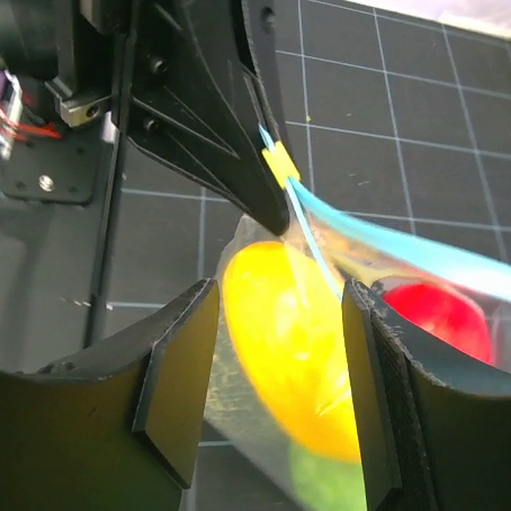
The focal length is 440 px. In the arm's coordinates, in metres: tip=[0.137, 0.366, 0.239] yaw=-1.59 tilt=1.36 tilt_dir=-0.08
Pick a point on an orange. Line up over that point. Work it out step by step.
Orange: at (283, 313)
Where the gripper would land: (249, 330)
Offset right in the picture ≈ 0.012 m
Offset up in the picture ≈ 0.006 m
Picture right, in the arm's axes = (cos(yaw), sin(yaw)) = (cos(-1.59), sin(-1.59)) = (-0.019, -1.000)
Picture up, in the arm's axes = (-sin(yaw), cos(yaw)) = (1.000, -0.019)
Move = offset right * picture right + offset up * picture up = 0.012 * (-0.019, -1.000) + 0.006 * (1.000, -0.019) = (0.006, -0.012) m
New position = tip + move = (0.137, 0.366) + (0.006, -0.012) = (0.143, 0.354) m
Distance to move = sqrt(0.006^2 + (-0.012)^2) = 0.013 m
Already lined up (within 0.02 m)? 0.013 < 0.02, so yes
